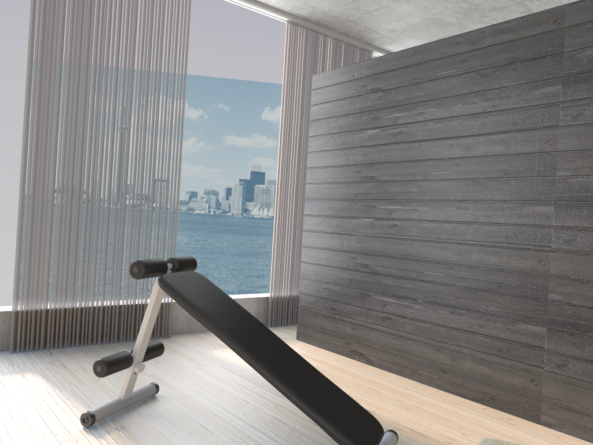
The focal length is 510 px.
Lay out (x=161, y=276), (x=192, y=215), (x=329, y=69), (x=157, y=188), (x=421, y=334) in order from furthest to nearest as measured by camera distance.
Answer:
(x=192, y=215) → (x=329, y=69) → (x=157, y=188) → (x=421, y=334) → (x=161, y=276)

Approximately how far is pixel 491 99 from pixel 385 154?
2.67 feet

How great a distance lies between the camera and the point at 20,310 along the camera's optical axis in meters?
3.30

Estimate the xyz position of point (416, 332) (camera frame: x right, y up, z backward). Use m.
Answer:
(0.75, -0.70, -3.24)

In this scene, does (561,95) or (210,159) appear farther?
(210,159)

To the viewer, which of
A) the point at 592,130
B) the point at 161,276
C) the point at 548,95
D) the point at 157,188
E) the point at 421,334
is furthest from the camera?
the point at 157,188

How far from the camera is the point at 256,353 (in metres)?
2.10

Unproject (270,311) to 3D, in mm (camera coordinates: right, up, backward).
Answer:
(-229, -789, -4556)

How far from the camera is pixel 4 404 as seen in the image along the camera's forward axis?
245cm

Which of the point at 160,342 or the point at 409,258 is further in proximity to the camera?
the point at 409,258

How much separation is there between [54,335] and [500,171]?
3.02m

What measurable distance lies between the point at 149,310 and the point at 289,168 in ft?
8.14

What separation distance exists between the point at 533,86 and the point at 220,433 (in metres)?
2.34

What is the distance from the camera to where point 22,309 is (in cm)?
333

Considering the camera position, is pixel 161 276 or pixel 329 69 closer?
pixel 161 276

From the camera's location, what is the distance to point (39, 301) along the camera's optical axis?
3370 mm

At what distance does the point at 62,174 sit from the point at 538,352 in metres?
3.07

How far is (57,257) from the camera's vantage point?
3.43 metres

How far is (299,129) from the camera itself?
4.69 metres

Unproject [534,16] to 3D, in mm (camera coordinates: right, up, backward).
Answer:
(1268, 1095, -2732)

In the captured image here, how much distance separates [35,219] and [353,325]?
7.40ft

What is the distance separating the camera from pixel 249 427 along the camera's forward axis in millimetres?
2359

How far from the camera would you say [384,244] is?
3.48 metres
